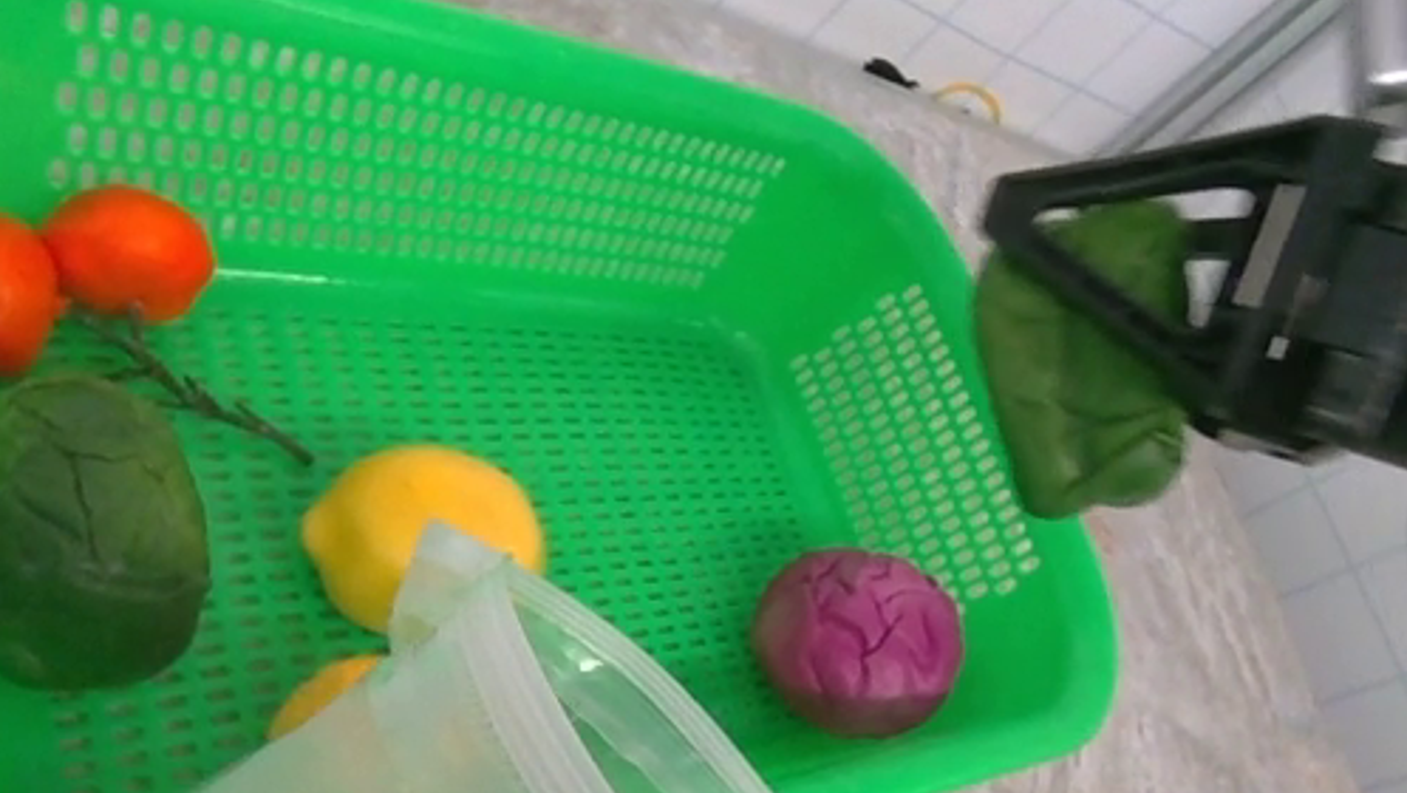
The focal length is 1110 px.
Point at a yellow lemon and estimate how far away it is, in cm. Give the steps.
Location: (360, 531)
Opposite edges: (315, 565), (519, 489)
Size in the image = √((519 - 315)² + (565 - 489)²) = 218 px
True size ≈ 6.1 cm
Distance from the camera = focal length · true size / size in the image = 1110 · 6.1 / 218 = 31.1 cm
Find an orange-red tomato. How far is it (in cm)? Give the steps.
Location: (134, 253)
Opposite edges: (112, 311), (143, 190)
Size in the image = √((143 - 112)² + (311 - 190)²) = 125 px
True size ≈ 3.4 cm
Distance from the camera = focal length · true size / size in the image = 1110 · 3.4 / 125 = 30.2 cm
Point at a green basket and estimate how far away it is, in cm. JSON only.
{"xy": [604, 273], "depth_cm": 43.9}
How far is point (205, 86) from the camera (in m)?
0.300
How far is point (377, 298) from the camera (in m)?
0.387
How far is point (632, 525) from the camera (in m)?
0.415
